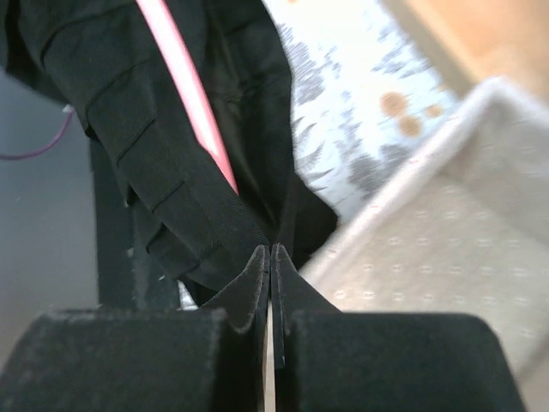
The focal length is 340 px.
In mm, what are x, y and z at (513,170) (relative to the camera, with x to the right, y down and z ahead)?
(228, -38, 318)

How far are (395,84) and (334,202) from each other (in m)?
0.191

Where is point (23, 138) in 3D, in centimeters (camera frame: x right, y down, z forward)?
(-41.8, -11.8, 55.4)

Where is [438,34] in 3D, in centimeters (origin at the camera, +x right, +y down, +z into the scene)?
(20.8, -22.2, 42.3)

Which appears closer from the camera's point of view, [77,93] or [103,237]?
[77,93]

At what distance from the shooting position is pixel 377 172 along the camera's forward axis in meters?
0.448

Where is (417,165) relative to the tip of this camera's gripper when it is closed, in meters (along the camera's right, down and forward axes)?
(0.113, -0.054, 0.113)

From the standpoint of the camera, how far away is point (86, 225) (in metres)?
0.500

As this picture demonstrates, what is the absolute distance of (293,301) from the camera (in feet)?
0.279

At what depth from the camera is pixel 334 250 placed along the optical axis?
0.842 feet

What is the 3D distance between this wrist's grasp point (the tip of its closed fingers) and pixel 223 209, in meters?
0.032

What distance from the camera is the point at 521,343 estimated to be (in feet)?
1.216

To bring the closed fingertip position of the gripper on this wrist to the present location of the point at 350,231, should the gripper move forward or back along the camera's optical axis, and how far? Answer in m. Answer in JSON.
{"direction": "forward", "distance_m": 0.109}

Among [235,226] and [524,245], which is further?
[524,245]

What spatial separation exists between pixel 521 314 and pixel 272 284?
40.4cm

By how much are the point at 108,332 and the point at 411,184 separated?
0.278 m

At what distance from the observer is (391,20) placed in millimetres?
492

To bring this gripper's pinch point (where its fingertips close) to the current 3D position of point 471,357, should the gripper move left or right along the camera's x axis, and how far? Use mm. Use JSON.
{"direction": "right", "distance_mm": 20}

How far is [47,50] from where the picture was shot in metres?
0.216

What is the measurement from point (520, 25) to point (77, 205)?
0.685 m

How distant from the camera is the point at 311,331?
0.108 ft

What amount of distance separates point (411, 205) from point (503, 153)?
0.130 m

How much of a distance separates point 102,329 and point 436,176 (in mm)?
450

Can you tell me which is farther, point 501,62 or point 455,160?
point 501,62

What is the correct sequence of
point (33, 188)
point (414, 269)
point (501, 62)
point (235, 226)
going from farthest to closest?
1. point (33, 188)
2. point (501, 62)
3. point (414, 269)
4. point (235, 226)

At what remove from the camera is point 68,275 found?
0.487 metres

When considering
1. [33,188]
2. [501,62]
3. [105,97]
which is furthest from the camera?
[33,188]
